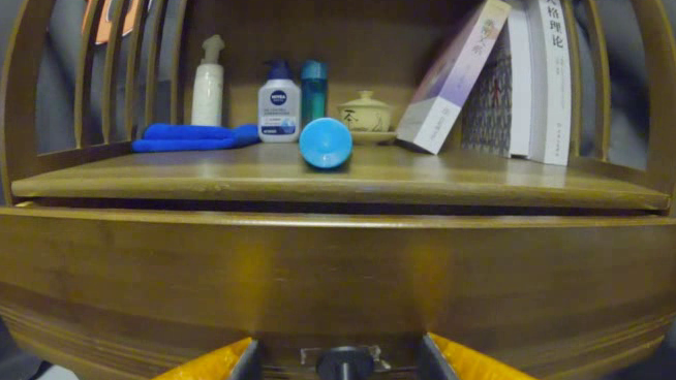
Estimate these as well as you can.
less depth (the point at (143, 337) vs the point at (87, 190)): The point at (143, 337)
the point at (372, 309) distance to camera: 14 centimetres
line length the point at (212, 27) to the point at (501, 307): 57 centimetres
the point at (212, 27) camera range: 46 centimetres
the point at (229, 51) observed depth: 47 centimetres
distance camera to the point at (501, 307): 14 centimetres
